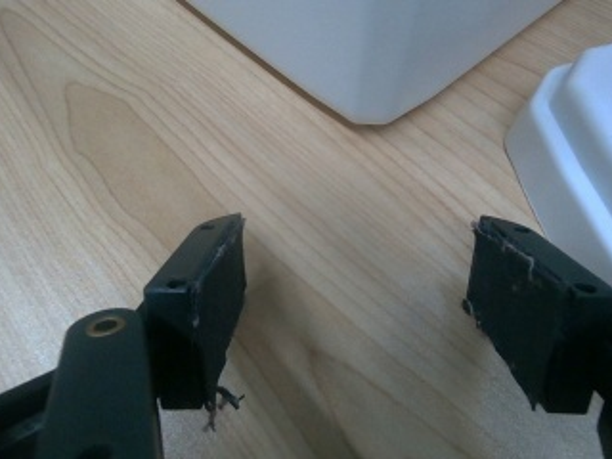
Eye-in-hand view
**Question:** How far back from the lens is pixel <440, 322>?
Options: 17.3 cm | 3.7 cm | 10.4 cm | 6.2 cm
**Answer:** 10.4 cm

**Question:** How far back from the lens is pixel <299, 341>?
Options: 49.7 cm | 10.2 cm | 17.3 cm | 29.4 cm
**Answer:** 10.2 cm

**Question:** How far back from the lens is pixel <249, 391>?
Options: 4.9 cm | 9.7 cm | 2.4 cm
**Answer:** 9.7 cm

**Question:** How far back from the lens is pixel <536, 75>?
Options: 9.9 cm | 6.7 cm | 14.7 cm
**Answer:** 14.7 cm

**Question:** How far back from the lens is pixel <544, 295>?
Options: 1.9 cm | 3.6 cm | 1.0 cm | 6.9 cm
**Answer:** 6.9 cm

